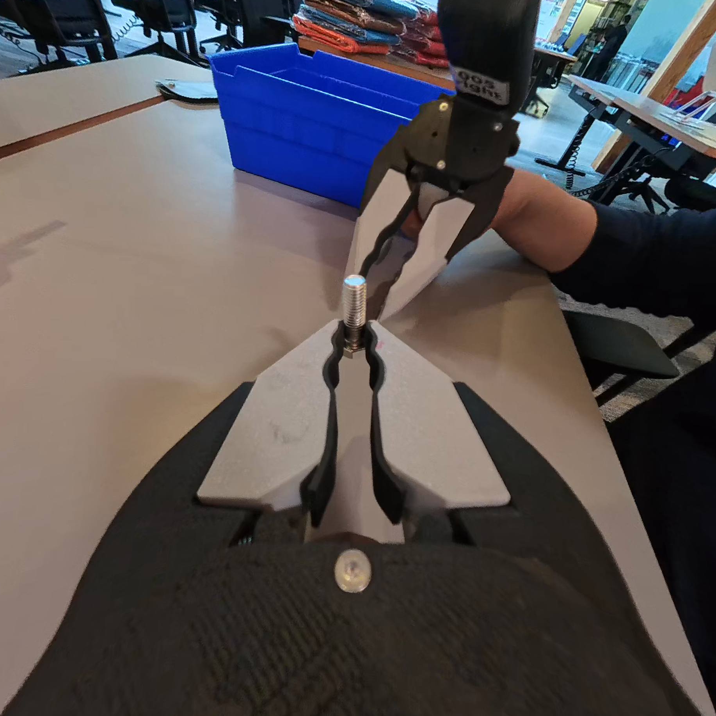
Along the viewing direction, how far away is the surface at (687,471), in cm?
25.3
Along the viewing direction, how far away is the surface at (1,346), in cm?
18.6
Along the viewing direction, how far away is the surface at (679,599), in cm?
22.4
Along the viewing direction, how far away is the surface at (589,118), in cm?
269.7
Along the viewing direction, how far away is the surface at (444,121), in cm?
21.4
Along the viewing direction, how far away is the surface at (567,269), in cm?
34.1
